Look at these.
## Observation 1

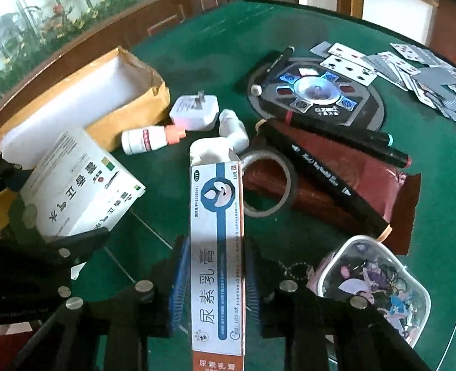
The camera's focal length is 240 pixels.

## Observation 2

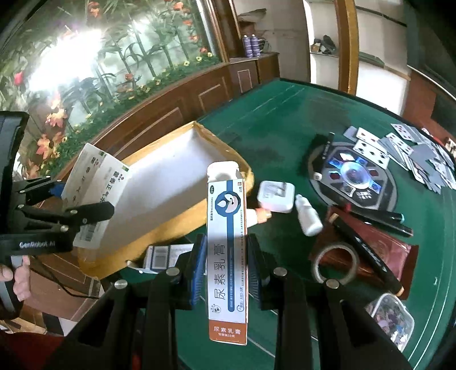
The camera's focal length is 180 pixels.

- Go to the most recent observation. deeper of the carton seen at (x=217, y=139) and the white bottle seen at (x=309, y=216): carton
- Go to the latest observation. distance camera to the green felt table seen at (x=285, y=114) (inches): 16.2
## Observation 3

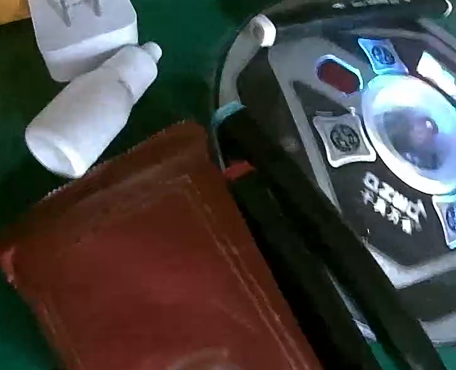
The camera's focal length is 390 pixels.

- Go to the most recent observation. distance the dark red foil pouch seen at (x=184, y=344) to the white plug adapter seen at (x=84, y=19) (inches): 4.9
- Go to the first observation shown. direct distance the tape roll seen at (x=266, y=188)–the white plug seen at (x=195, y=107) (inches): 4.9
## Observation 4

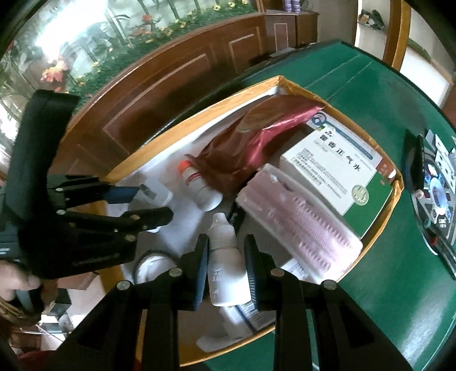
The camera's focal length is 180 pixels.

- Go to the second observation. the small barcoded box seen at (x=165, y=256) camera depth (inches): 8.0
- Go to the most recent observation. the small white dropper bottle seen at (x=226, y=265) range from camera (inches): 4.0
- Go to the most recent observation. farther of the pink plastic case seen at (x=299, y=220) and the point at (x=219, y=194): point at (x=219, y=194)
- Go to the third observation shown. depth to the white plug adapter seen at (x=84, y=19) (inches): 5.4
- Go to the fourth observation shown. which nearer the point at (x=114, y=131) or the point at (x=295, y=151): point at (x=295, y=151)
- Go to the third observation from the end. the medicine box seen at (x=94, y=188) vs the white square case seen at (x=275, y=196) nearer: medicine box
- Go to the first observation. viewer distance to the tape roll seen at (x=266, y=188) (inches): 7.7
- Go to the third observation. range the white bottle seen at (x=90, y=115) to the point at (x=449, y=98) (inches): 6.9
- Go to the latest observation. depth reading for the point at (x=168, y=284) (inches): 2.7
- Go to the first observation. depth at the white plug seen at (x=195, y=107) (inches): 9.8
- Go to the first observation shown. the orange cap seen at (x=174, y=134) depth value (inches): 9.7
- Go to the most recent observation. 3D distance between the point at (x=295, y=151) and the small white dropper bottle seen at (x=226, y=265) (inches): 4.4
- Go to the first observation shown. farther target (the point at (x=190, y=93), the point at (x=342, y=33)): point at (x=342, y=33)
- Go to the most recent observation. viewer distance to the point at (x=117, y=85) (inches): 22.3
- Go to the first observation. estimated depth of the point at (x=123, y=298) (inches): 2.7
